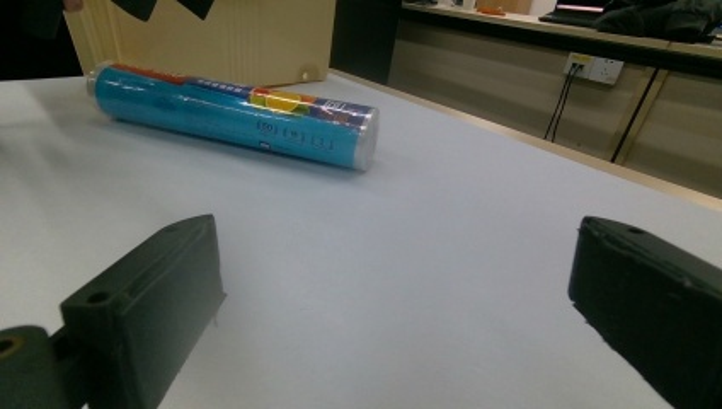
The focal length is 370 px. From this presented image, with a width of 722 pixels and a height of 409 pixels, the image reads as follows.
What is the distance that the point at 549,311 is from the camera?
217 millimetres

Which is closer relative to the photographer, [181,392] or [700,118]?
[181,392]

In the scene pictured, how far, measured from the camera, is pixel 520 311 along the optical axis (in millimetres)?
215

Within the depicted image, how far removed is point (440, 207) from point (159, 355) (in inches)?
10.32

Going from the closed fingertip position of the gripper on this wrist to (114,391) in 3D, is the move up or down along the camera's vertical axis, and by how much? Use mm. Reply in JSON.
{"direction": "down", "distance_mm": 24}

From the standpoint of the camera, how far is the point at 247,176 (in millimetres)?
326

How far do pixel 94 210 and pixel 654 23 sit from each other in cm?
150.1

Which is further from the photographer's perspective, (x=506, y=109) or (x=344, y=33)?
(x=506, y=109)

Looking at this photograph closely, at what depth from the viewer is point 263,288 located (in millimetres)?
214

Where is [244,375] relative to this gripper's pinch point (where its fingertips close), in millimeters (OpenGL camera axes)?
(-62, -72, -55)

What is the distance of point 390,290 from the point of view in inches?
8.71

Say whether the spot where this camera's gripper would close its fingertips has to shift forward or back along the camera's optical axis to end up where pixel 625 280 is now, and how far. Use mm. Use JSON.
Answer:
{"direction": "back", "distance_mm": 42}

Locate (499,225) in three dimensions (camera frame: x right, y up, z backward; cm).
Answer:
(10.9, -1.7, -29.0)

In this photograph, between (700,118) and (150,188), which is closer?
(150,188)

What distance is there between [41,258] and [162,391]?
0.712 feet

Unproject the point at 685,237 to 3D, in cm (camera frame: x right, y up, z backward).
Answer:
(26.2, -2.7, -29.6)

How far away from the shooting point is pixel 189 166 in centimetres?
33.4

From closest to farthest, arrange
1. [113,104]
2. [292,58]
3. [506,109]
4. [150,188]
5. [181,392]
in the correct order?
[181,392] → [150,188] → [113,104] → [292,58] → [506,109]

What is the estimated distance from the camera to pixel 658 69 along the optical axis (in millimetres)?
1133

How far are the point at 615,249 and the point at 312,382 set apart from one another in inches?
5.49

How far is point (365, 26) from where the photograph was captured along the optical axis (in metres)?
1.16

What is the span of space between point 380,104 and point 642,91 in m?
1.11

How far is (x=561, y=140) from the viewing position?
1.40 metres

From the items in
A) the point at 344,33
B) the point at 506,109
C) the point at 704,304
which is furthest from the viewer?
the point at 506,109

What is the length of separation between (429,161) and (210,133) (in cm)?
22.2

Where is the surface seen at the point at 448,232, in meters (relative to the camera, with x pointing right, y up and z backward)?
(0.066, -0.021, -0.276)

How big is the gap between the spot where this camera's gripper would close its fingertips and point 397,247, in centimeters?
14.7
